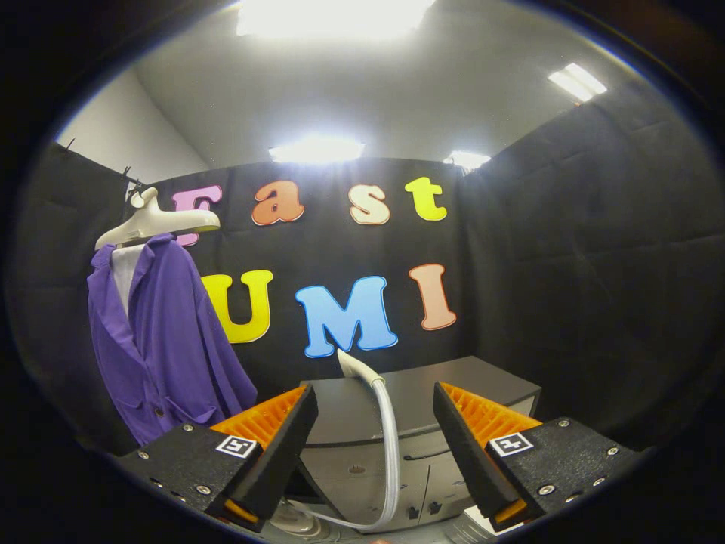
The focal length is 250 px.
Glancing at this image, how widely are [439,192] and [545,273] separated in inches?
26.85

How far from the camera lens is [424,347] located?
34.96 inches

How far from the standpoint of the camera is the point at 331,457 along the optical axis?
291 millimetres

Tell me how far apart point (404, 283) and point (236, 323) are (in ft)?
2.167

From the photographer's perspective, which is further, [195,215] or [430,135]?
[430,135]

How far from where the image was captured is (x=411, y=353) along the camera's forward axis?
0.871 meters

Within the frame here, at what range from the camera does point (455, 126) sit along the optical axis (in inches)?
97.57

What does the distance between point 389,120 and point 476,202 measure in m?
2.236

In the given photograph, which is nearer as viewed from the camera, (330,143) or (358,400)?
(358,400)

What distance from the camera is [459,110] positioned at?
217.4cm

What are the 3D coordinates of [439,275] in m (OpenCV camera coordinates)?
(0.316, 0.015, 0.990)

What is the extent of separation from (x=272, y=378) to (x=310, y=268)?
1.599ft

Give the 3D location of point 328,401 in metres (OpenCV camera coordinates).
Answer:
(-0.076, 0.317, 0.460)

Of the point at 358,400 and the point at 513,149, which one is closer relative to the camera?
the point at 358,400

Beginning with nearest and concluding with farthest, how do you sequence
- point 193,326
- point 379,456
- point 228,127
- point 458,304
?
point 379,456
point 193,326
point 458,304
point 228,127

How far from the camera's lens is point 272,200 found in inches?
38.01

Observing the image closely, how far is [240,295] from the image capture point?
836mm

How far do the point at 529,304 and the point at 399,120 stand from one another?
281.9 cm

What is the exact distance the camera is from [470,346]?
92.4cm

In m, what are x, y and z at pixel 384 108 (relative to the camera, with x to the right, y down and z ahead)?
(0.222, -2.158, 2.240)

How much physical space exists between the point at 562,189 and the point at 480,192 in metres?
0.461

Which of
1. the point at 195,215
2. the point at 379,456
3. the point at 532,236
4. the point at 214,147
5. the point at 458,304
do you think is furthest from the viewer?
the point at 214,147

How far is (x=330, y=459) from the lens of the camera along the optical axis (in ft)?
0.951
